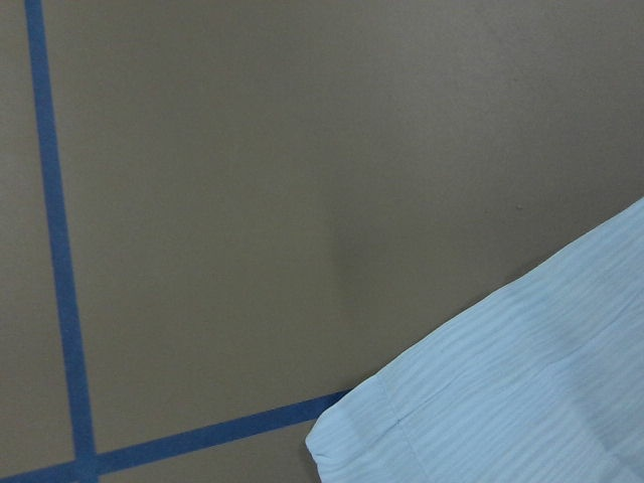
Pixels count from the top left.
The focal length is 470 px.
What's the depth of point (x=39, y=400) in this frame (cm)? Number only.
23.4
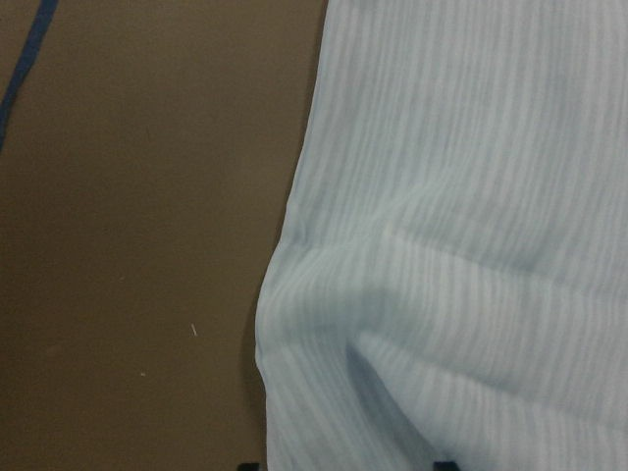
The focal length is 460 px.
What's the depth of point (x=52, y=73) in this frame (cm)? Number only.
21.9
